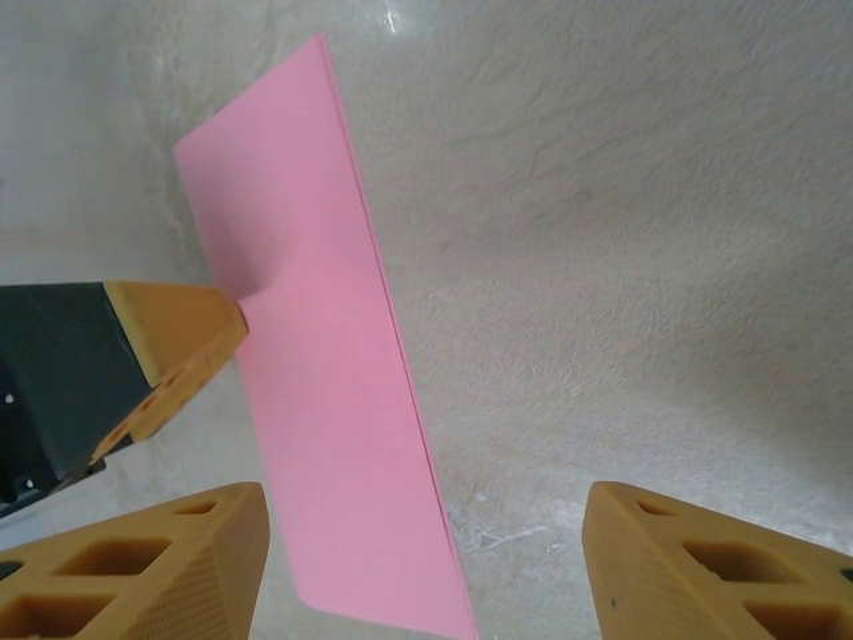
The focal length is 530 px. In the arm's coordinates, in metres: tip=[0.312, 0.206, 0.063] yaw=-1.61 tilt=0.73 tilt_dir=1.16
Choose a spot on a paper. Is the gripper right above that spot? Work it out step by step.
Paper: pixel (327, 400)
Spot straight below the gripper: (557, 418)
Error right in the picture ~ -0.089 m
Error up in the picture ~ -0.019 m, ignoring height (the point only appears above the landing spot because of the viewpoint)
Picture right, in the arm's axes = (cos(yaw), sin(yaw)) = (cos(-1.61), sin(-1.61)) = (-0.039, -0.999)
Picture up, in the arm's axes = (-sin(yaw), cos(yaw)) = (0.999, -0.039)
Move = error right * picture right + error up * picture up = -0.089 * (-0.039, -0.999) + (-0.019) * (0.999, -0.039) = (-0.016, 0.090) m
New position = tip + move = (0.312, 0.206) + (-0.016, 0.090) = (0.296, 0.296) m
Length of the move = sqrt((-0.016)**2 + 0.090**2) = 0.091 m
Lined up (within 0.02 m)? 0.091 >= 0.02, so no
